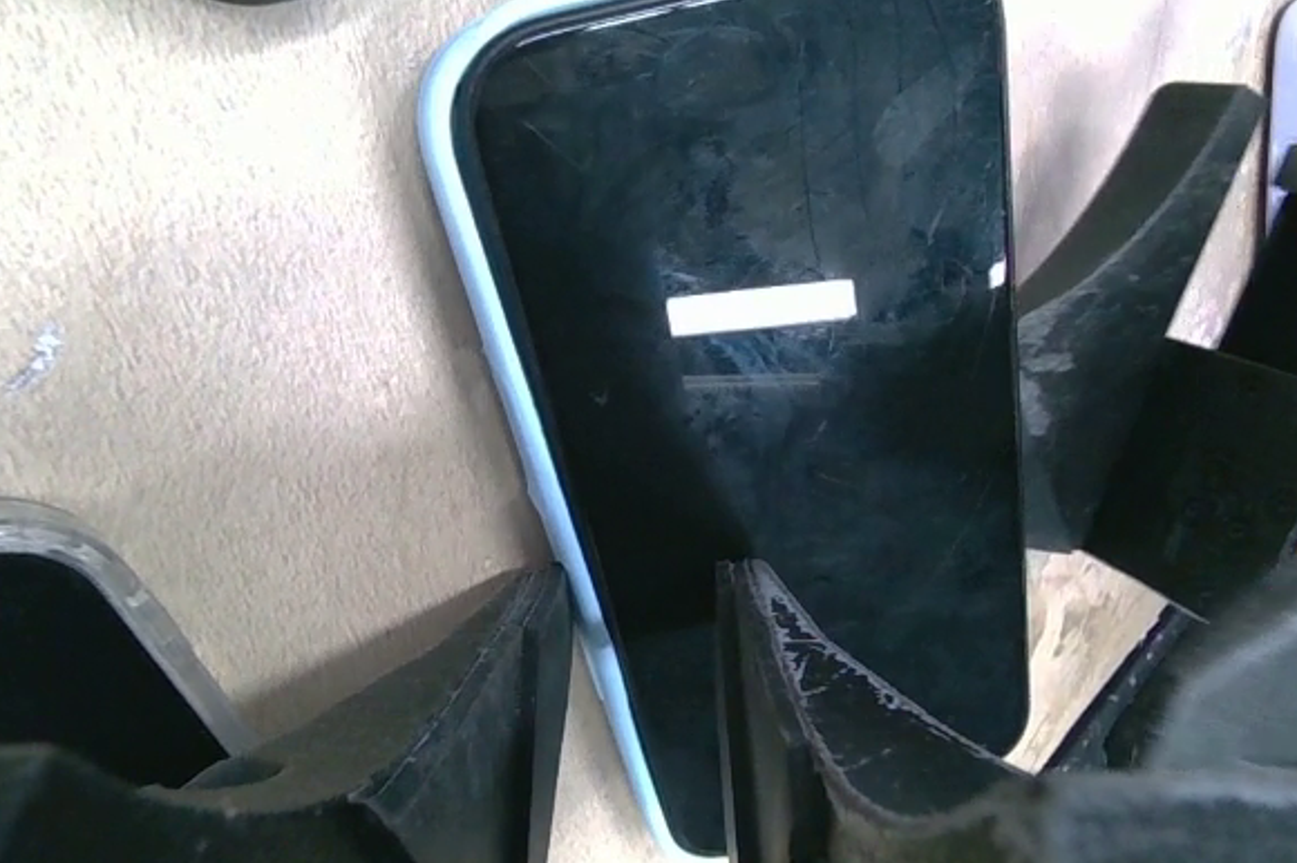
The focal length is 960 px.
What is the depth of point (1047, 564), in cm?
28.6
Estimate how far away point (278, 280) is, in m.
0.11
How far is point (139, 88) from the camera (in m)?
0.10
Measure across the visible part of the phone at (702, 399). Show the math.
True size ≈ 7.9 cm
Opposite edges: (525, 457), (1012, 300)
Size in pixels = √((1012 - 525)² + (457 - 300)²) = 512 px
